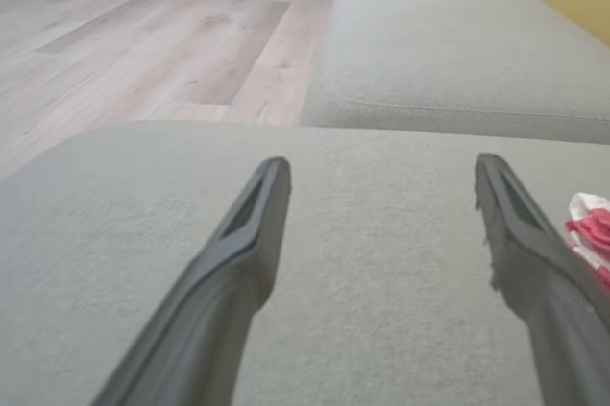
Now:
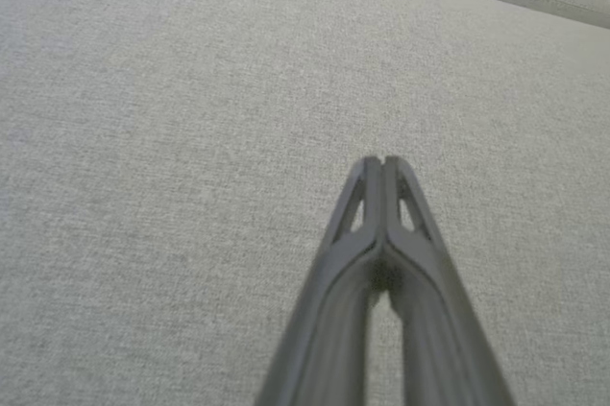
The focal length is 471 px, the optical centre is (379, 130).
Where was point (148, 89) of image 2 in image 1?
hidden
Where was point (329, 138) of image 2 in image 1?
[393, 372]
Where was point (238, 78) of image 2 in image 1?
[296, 308]
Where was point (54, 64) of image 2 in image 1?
[123, 322]
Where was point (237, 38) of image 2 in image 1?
[292, 257]
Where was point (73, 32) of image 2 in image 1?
[140, 278]
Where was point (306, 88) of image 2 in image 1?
[364, 309]
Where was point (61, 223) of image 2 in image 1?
out of view
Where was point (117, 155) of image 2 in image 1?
out of view
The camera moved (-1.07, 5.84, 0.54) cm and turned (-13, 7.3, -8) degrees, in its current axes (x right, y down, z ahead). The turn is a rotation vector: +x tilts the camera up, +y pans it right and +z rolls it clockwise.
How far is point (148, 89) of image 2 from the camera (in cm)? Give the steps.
In image 1: hidden, so can't triangulate
Depth by eye ≈ 23.8 cm
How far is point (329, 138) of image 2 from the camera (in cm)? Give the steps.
In image 1: (393, 372)
Lens distortion: small
Corrected for the turn = (393, 372) rotated by (13, -7.3, 8) degrees = (310, 246)
Shift in y = 246 - 138 = 108 px
Pixels from centre = 246 - 130 = 116 px
Depth = (focal length · move down - pixels from centre · move ahead) / shift = (471 · 5.84 - 116 · 0.54) / 108 = (2750.64 - 62.64) / 108 = 2688 / 108 = 24.9 cm
